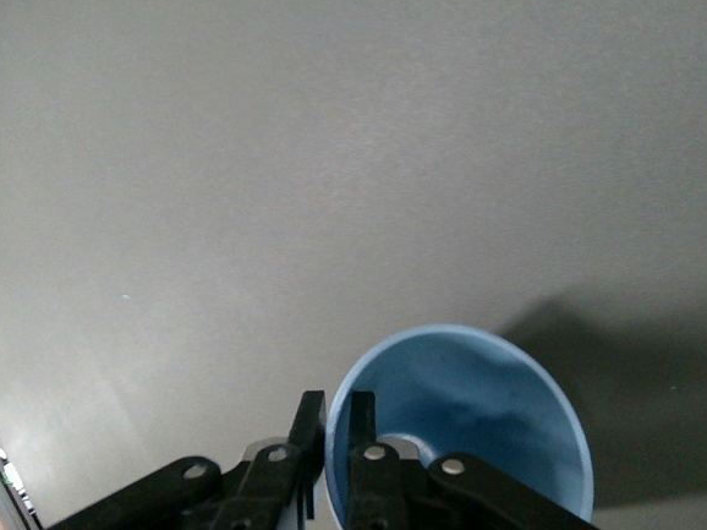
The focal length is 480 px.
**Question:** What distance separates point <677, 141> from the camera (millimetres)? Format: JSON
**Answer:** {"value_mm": 134}

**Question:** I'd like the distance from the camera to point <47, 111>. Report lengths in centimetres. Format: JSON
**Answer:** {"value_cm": 38.6}

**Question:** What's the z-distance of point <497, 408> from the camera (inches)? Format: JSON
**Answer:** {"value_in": 6.7}

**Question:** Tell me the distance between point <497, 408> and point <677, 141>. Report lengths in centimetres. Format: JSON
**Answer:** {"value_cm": 10.4}

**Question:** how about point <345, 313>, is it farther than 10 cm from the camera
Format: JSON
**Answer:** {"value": true}

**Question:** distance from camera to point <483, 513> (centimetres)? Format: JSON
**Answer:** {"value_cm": 9.7}

